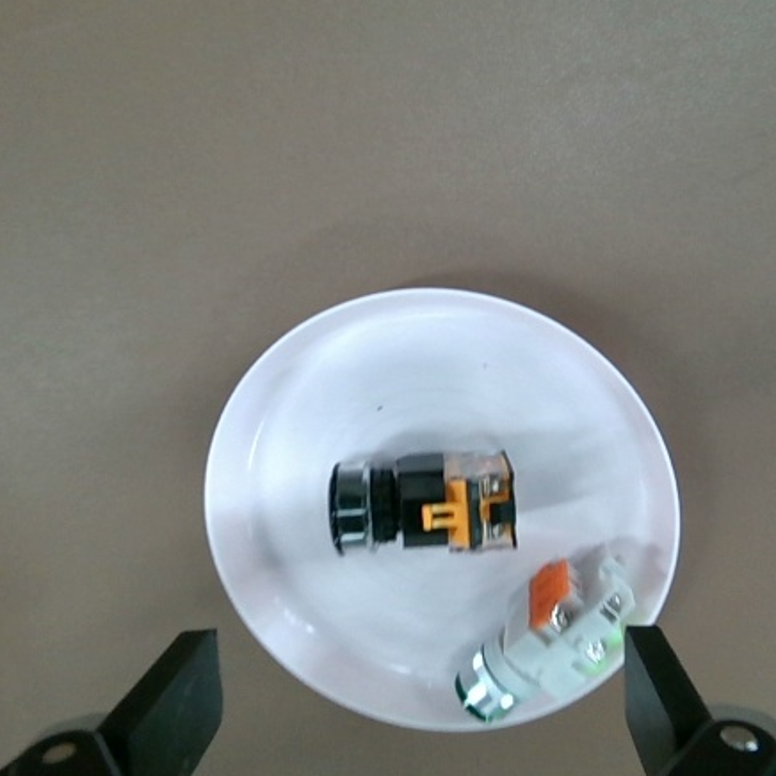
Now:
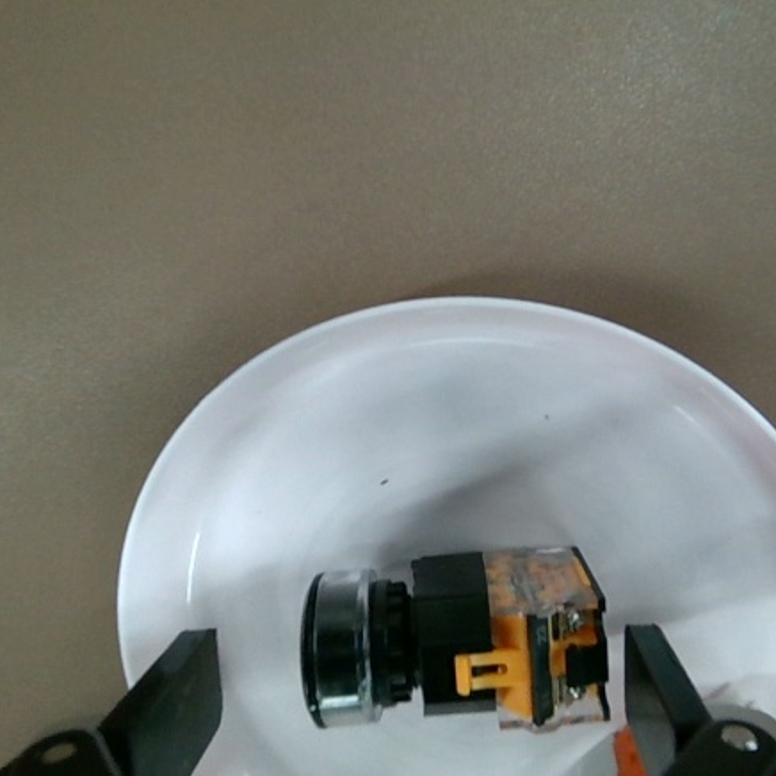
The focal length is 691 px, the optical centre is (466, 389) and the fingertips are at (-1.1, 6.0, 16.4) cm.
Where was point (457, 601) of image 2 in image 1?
[425, 478]
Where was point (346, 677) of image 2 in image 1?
[356, 523]
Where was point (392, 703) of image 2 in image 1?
[384, 541]
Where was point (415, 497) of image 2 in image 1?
[400, 417]
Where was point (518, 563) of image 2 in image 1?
[466, 459]
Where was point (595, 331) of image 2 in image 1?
[513, 311]
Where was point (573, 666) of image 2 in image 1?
[495, 515]
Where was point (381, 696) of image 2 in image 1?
[378, 535]
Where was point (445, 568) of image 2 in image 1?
[418, 459]
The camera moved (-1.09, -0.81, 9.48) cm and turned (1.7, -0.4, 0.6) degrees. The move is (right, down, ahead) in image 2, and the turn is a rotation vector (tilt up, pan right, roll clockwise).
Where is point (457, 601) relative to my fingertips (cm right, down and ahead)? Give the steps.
Match in image 1: (425, 478)
Lens distortion: small
With the camera's turn undone = (425, 478) rotated by (-1.7, 0.4, -0.6) degrees = (431, 499)
Parallax in y = 499 - 601 = -102 px
Pixels from centre = 499 - 389 = 110 px
Depth = (focal length * move down - pixels from centre * move ahead) / parallax = (691 * (-0.81) - 110 * 9.48) / (-102) = (-559.71 - 1042.8) / (-102) = -1602.51 / (-102) = 15.7 cm
Right of the camera = (x - centre x) * depth / focal length = (457 - 466) * 15.7 / 691 = -0.2 cm
Down from the camera = (y - centre y) * depth / focal length = (601 - 389) * 15.7 / 691 = 4.8 cm
From the fingertips = (right, down, depth) - fingertips = (-0.2, 4.8, 15.7) - (-1.1, 6.0, 16.4) = (0.9, -1.2, -0.7) cm
Between the fingers? maybe
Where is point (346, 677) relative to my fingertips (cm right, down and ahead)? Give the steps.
Match in image 1: (356, 523)
Lens distortion: small
With the camera's turn undone = (356, 523) rotated by (-1.7, 0.4, -0.6) degrees = (362, 545)
Parallax in y = 545 - 677 = -132 px
Pixels from centre = 545 - 389 = 156 px
Depth = (focal length * move down - pixels from centre * move ahead) / parallax = (691 * (-0.81) - 156 * 9.48) / (-132) = (-559.71 - 1478.88) / (-132) = -2038.59 / (-132) = 15.4 cm
Right of the camera = (x - centre x) * depth / focal length = (346 - 466) * 15.4 / 691 = -2.7 cm
Down from the camera = (y - centre y) * depth / focal length = (677 - 389) * 15.4 / 691 = 6.4 cm
From the fingertips = (right, down, depth) - fingertips = (-2.7, 6.4, 15.4) - (-1.1, 6.0, 16.4) = (-1.6, 0.4, -1.0) cm
Between the fingers? yes
